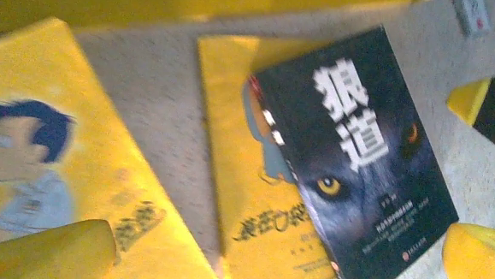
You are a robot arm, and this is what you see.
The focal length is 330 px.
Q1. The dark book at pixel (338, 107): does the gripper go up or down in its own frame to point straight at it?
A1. down

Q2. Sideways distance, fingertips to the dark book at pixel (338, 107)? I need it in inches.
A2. right: 2.0 in

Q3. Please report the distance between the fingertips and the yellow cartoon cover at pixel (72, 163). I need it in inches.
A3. 6.6 in

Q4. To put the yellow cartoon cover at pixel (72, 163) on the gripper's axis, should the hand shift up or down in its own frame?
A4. down

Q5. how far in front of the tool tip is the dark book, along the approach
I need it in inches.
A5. 7.6 in

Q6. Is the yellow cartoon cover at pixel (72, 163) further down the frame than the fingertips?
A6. no

